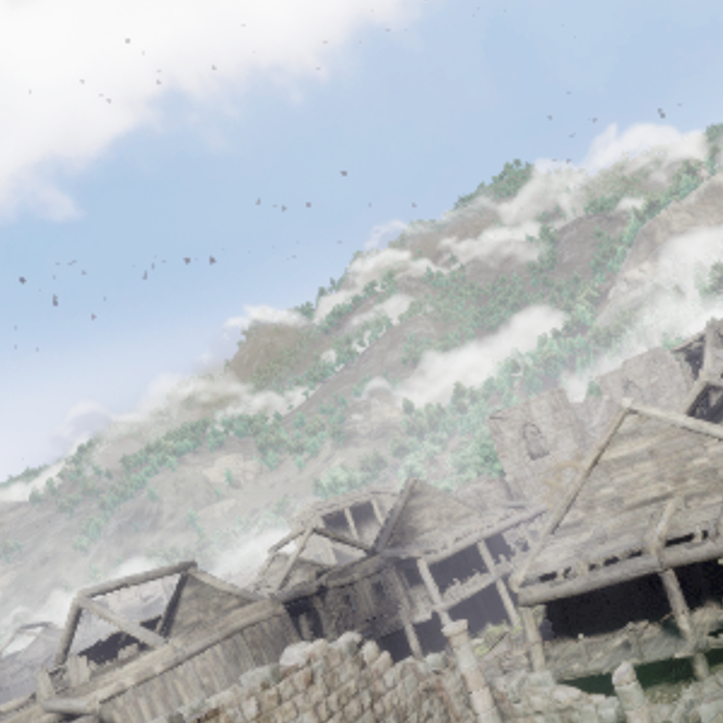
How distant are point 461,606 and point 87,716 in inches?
805

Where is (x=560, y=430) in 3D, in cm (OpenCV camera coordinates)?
(1434, 513, 5288)

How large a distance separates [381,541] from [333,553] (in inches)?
954

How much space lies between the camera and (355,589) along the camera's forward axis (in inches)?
1535

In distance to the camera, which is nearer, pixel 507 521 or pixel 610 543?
pixel 610 543

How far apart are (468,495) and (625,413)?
38.0 meters

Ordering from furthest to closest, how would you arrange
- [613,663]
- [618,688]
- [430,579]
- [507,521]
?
1. [507,521]
2. [430,579]
3. [613,663]
4. [618,688]

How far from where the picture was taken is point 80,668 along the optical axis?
26159mm

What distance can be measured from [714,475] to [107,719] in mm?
20506

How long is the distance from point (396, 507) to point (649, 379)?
42.3 meters

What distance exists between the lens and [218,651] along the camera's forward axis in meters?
29.3

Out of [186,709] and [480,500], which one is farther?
[480,500]

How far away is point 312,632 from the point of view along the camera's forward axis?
3834cm

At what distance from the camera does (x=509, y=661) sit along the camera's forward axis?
23580 mm

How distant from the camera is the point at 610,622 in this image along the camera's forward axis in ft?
71.2

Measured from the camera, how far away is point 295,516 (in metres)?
62.1

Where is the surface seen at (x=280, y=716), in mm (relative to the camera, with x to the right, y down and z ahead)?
(-1531, 7314, 15687)

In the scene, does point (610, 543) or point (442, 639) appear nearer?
point (610, 543)

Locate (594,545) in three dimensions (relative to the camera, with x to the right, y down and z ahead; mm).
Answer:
(6687, 5342, 20860)

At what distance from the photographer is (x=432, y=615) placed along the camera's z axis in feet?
122

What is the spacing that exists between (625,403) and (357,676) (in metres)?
10.7

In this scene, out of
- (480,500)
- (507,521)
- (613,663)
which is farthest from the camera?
(480,500)

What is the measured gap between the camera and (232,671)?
96.1 feet
